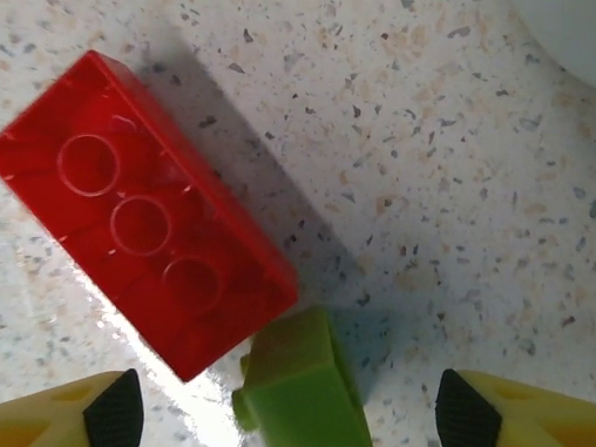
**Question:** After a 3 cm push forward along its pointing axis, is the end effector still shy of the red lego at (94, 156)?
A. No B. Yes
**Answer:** A. No

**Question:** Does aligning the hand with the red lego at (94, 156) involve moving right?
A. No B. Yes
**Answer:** A. No

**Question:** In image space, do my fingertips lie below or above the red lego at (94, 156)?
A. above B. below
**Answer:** B. below

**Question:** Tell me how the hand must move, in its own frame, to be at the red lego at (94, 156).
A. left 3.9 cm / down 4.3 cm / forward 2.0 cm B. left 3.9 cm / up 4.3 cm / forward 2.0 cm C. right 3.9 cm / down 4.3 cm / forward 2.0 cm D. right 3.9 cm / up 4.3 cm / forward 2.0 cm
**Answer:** B. left 3.9 cm / up 4.3 cm / forward 2.0 cm

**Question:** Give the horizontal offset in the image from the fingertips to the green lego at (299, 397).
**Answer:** right 0.2 cm

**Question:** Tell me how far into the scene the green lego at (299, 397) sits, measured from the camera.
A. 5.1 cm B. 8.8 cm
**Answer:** B. 8.8 cm

